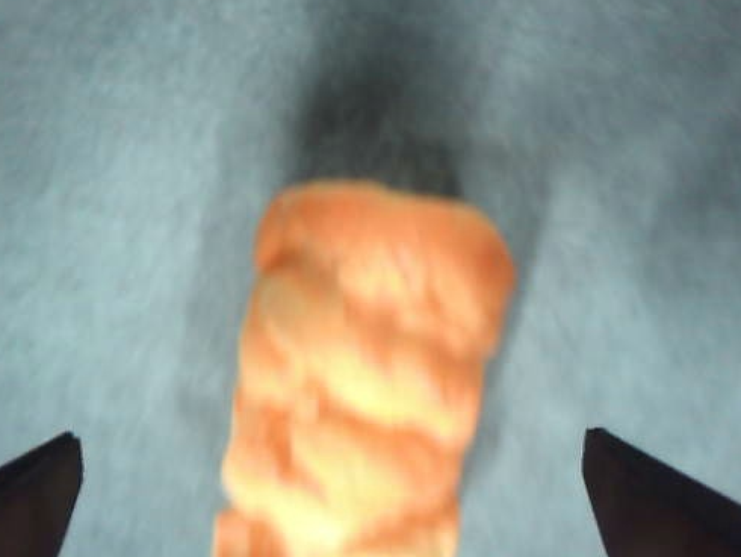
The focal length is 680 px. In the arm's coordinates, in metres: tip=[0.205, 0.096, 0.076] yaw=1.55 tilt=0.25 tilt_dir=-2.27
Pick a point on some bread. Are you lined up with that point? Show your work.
Bread: at (377, 304)
Going straight down, the gripper lands at: (352, 414)
Error right in the image ≈ 0.004 m
Error up in the image ≈ 0.023 m
Image right, in the arm's axes = (cos(yaw), sin(yaw)) = (cos(1.55), sin(1.55)) = (0.021, 1.000)
Image up, in the arm's axes = (-sin(yaw), cos(yaw)) = (-1.000, 0.021)
Move = error right × image right + error up × image up = 0.004 × (0.021, 1.000) + 0.023 × (-1.000, 0.021) = (-0.023, 0.004) m
Target = tip + move = (0.205, 0.096) + (-0.023, 0.004) = (0.182, 0.100) m
Length of the move = √((-0.023)² + 0.004²) = 0.023 m
Lined up (within 0.02 m)? 0.023 ≥ 0.02, so no
